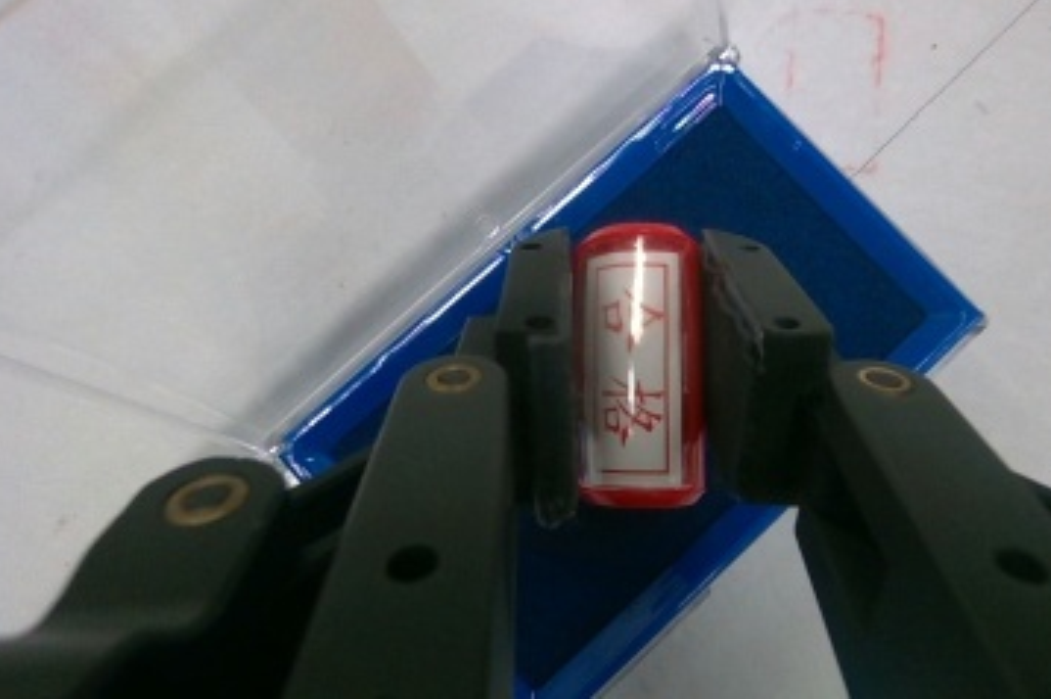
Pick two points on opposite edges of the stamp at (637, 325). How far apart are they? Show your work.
Actual span ≈ 4.6 cm
Endpoints: (636, 224), (641, 506)
Apparent span = sqrt((641 - 636)^2 + (506 - 224)^2) = 282 px
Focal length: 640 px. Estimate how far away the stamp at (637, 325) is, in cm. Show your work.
Depth = focal length * actual span / apparent span = 640 * 4.6 / 282 = 10.4 cm
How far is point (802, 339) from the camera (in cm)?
8.2
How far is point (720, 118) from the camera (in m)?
0.145
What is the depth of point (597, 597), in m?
0.132
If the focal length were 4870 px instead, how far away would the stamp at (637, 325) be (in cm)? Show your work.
Depth = focal length * actual span / apparent span = 4870 * 4.6 / 282 = 79.4 cm
